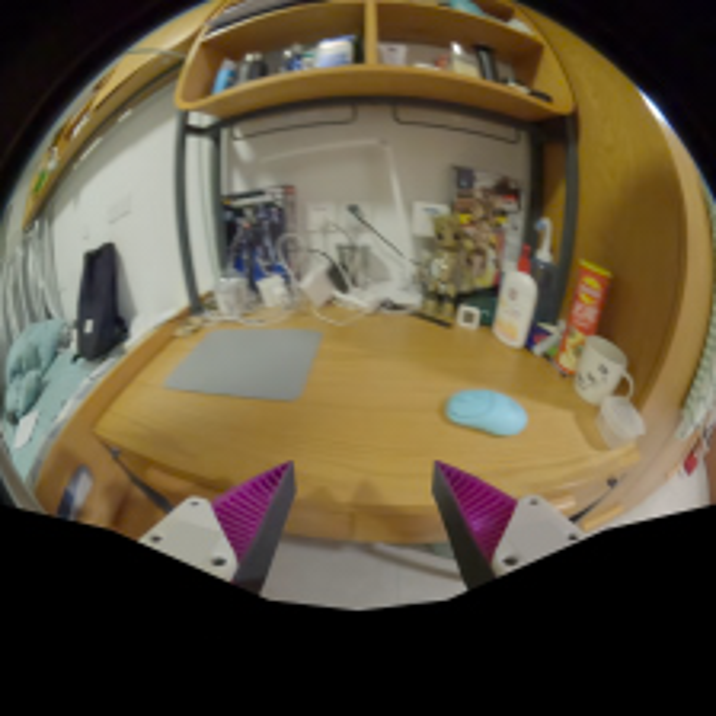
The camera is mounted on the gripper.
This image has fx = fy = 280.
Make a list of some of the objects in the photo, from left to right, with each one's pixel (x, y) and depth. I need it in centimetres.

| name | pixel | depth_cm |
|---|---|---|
| gray mat | [234, 362] | 46.6 |
| small white square device | [273, 292] | 65.7 |
| small white square device | [318, 286] | 63.6 |
| small white square device | [468, 318] | 57.1 |
| white lotion bottle | [516, 308] | 46.7 |
| red snack box | [589, 327] | 36.1 |

